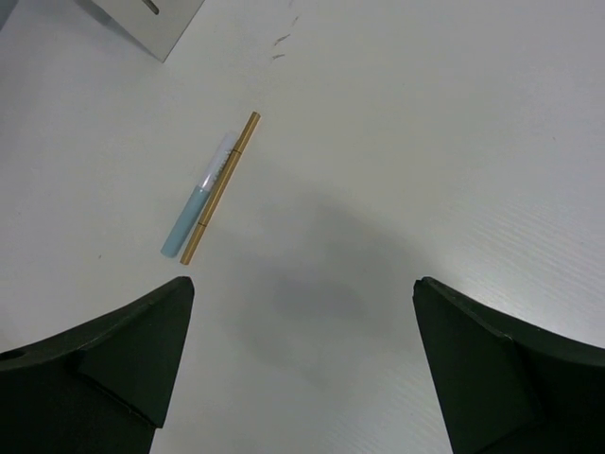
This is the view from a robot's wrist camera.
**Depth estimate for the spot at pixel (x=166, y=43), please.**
That's 370 millimetres.

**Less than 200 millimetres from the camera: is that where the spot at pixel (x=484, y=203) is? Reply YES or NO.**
NO.

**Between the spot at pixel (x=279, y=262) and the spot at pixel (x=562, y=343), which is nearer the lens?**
The spot at pixel (x=562, y=343).

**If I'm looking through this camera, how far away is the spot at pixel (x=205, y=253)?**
336 millimetres.

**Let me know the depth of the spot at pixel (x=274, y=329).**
309 millimetres from the camera.

